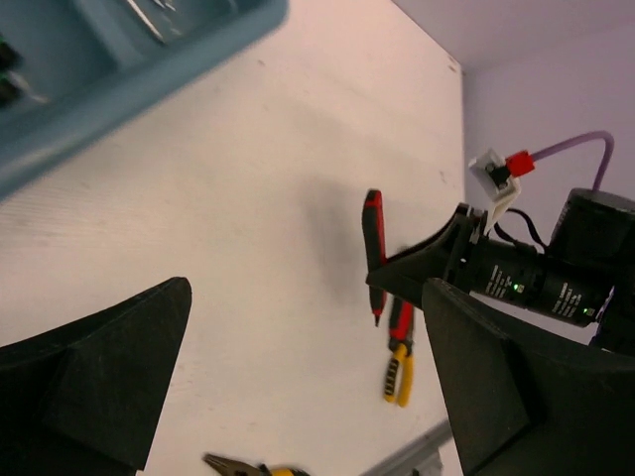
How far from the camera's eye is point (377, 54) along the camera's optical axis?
0.573 m

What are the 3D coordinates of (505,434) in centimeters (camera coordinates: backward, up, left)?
(-8.4, -4.2, -4.1)

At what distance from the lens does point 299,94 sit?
447mm

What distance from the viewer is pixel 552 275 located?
0.331m

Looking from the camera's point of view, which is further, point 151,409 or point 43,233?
point 43,233

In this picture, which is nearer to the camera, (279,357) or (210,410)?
(210,410)

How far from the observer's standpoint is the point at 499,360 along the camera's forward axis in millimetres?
86

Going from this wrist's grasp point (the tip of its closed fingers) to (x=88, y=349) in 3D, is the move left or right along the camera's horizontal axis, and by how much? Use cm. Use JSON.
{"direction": "left", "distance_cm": 4.6}

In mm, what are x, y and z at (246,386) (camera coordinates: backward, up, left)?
(-377, -140, 72)

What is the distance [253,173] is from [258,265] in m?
0.094

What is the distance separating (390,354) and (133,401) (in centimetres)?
49.9

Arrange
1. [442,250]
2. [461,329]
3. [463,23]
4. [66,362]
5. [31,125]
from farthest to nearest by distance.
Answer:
1. [463,23]
2. [442,250]
3. [31,125]
4. [461,329]
5. [66,362]

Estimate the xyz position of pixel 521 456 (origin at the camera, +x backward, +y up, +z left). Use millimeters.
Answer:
(-79, -44, -42)

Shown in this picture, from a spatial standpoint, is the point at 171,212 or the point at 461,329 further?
the point at 171,212

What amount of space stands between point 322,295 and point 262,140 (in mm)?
191

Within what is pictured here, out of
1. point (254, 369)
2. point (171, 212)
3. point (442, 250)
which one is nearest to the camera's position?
point (171, 212)

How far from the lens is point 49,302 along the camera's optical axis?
261mm

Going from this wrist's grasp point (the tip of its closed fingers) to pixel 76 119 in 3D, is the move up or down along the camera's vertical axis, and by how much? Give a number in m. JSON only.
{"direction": "up", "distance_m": 0.080}

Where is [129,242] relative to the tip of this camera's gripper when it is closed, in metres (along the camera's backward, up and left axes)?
(-0.152, 0.017, 0.143)

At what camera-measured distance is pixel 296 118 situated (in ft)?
1.453

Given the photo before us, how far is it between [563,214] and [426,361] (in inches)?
15.28

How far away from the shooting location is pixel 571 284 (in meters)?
0.325

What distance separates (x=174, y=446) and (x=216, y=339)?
9.3 cm

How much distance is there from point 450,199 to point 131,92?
2.082 ft

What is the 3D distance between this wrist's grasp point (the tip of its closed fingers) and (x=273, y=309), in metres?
0.266

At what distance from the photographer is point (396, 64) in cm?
61.4

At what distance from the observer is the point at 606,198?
12.09 inches
